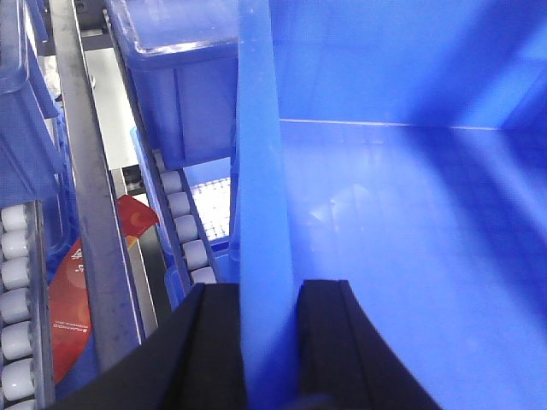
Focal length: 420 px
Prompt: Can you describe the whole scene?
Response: The view looks down past a blue, tube-like part with black pieces around its lower end, over a big blue container with a smooth inside. To the left are metal rails, rows of pale rollers and more blue containers. A curved red piece shows between the rails.

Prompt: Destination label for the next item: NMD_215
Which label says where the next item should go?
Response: The next item should go to NMD_215.

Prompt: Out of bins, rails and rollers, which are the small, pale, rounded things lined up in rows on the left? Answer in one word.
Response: Rollers

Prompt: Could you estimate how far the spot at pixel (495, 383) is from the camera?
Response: Somewhere near 0.265 metres.

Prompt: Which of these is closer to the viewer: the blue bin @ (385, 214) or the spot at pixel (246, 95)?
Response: The spot at pixel (246, 95) is in front.

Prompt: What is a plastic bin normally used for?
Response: It is normally used to hold and carry items.

